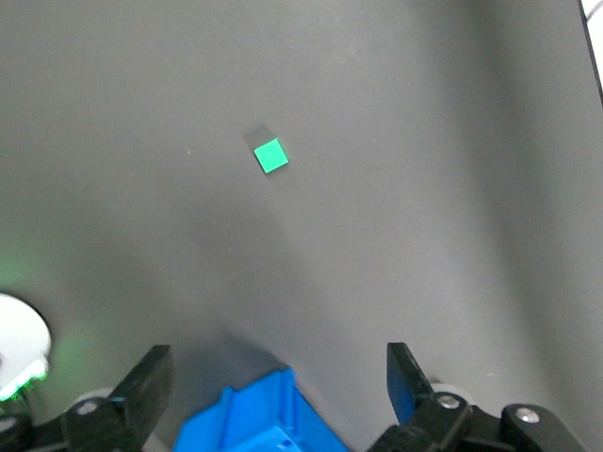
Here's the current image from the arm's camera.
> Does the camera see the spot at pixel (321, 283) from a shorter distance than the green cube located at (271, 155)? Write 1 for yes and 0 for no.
0
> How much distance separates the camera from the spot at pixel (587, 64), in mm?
499 mm
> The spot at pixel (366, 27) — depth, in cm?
48.0 cm
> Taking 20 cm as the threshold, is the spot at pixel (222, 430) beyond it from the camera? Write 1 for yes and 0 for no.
1
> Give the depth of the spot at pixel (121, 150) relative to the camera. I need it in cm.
52.8 cm
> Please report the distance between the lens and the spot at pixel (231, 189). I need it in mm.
551 mm
